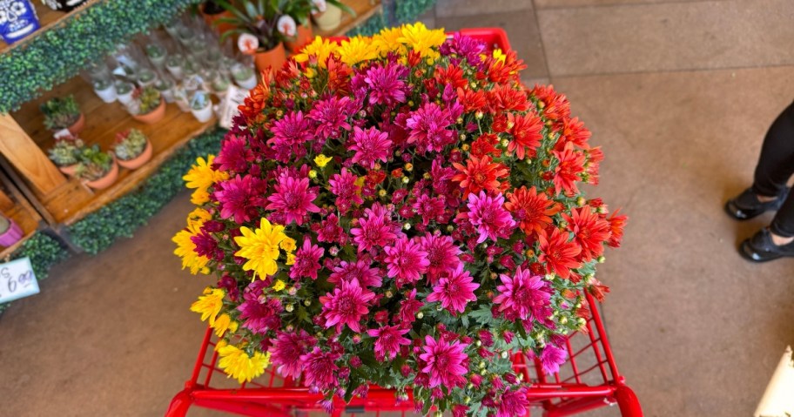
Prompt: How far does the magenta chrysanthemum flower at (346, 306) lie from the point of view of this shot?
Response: approx. 600 millimetres

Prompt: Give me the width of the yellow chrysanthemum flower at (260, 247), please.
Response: approx. 54 millimetres

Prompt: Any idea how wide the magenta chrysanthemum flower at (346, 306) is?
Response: approx. 51 millimetres

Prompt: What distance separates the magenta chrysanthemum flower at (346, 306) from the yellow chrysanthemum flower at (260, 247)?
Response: approx. 102 millimetres

